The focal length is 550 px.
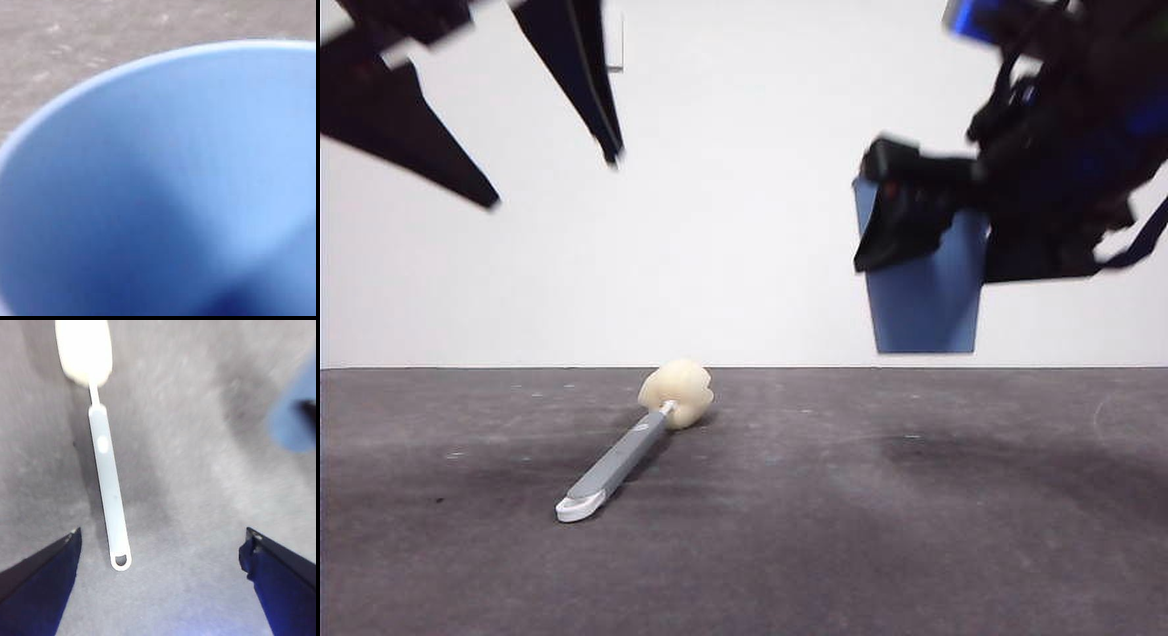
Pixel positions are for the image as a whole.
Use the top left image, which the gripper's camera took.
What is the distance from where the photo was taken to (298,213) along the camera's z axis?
120 mm

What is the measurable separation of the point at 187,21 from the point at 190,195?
412 millimetres

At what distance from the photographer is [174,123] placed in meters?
0.115

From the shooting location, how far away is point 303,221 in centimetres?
12.0

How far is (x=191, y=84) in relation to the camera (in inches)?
4.43

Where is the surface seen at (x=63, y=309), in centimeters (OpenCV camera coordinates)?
(-1.6, 2.7, 9.8)

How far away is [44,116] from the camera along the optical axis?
9.9cm

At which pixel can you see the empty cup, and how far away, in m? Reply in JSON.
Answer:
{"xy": [240, 230], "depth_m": 0.127}

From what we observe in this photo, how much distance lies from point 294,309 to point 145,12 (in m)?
0.446

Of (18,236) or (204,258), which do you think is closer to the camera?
(18,236)

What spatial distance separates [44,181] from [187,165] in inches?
1.30

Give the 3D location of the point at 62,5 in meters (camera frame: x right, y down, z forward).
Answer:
(-0.090, -0.148, 0.580)

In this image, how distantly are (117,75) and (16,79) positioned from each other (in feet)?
1.292

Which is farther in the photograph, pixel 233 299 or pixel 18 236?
pixel 233 299

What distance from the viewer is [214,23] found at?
0.499 metres

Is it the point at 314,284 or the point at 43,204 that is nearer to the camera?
the point at 43,204

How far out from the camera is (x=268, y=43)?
4.26 inches

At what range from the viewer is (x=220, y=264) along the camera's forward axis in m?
0.131
